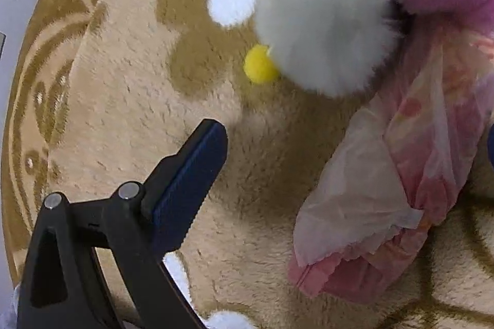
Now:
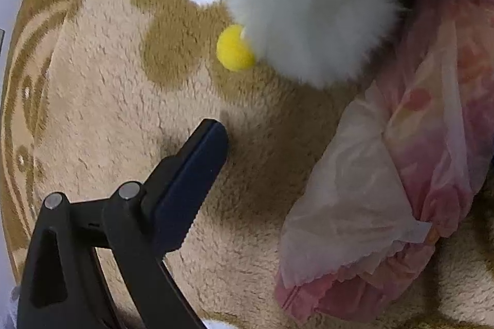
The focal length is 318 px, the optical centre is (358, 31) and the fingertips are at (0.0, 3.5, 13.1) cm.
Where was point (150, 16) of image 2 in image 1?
[176, 33]
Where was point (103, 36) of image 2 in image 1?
[128, 49]
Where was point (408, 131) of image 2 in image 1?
[404, 133]
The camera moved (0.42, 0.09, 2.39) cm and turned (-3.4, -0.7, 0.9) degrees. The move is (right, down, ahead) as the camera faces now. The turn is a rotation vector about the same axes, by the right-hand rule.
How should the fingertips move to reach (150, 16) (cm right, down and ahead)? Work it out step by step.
In image 1: (176, 33)
Lens distortion: too large to triangulate
Estimated depth ≈ 13.6 cm
Right of the camera ≈ -10.5 cm
Down from the camera ≈ -0.8 cm
From the fingertips = (right, down, depth) - fingertips = (-10.5, -0.8, 13.6) - (0.0, 3.5, 13.1) = (-10.5, -4.3, 0.5) cm
If I closed now, would that point be between the fingertips? no
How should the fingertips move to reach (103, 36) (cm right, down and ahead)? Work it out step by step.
In image 1: (128, 49)
Lens distortion: too large to triangulate
Estimated depth ≈ 13.7 cm
Right of the camera ≈ -14.4 cm
Down from the camera ≈ 0.3 cm
From the fingertips = (right, down, depth) - fingertips = (-14.4, 0.3, 13.7) - (0.0, 3.5, 13.1) = (-14.4, -3.2, 0.6) cm
If I closed now, would that point be between the fingertips? no
